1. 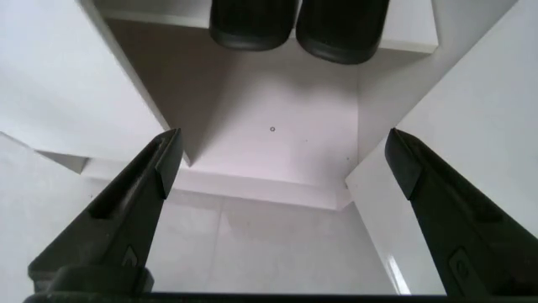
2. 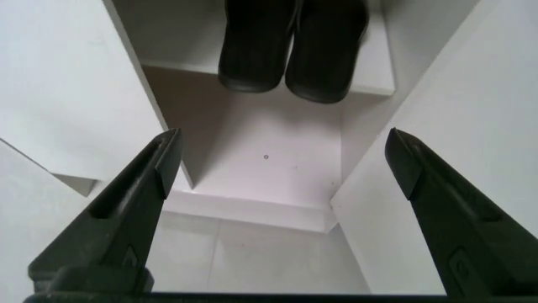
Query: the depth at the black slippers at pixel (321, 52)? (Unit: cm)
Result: I'd estimate 28.2 centimetres.
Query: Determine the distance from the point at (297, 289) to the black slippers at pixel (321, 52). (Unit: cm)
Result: It comes to 41.6 centimetres.
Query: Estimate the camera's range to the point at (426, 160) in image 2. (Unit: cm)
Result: About 9.7 centimetres from the camera.
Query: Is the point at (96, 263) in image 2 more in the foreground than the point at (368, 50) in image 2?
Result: Yes.
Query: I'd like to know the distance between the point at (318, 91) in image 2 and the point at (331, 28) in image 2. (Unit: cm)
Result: Roughly 7.1 centimetres in a straight line.
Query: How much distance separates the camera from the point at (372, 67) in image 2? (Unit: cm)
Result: I'd estimate 30.3 centimetres.
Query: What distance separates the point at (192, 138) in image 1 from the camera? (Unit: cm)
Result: 41.8 centimetres or so.
